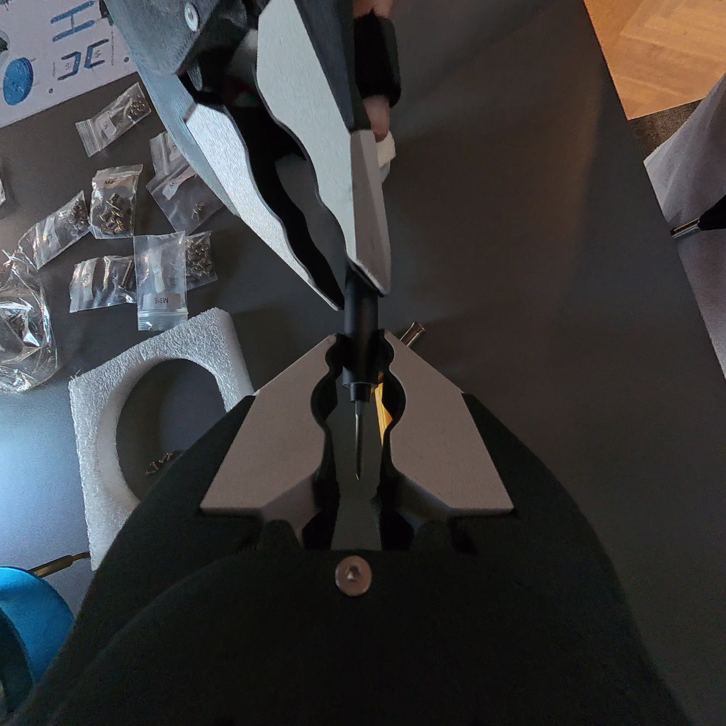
the surface at x=158, y=103 distance from viewpoint: 13.0 cm.
the surface at x=377, y=341 vs the surface at x=59, y=567 nearer: The surface at x=377, y=341.
depth reading for the surface at x=606, y=526: 13.3 cm.
